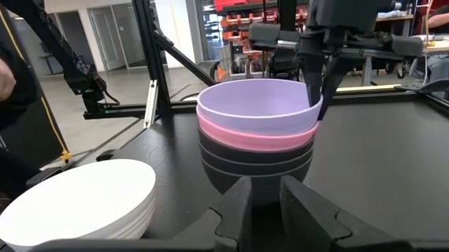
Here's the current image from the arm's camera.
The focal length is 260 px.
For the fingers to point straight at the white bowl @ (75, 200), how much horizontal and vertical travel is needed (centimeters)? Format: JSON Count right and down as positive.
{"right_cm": -21.0, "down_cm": 11.6}
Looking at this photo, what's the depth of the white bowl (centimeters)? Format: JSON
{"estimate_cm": 30.6}
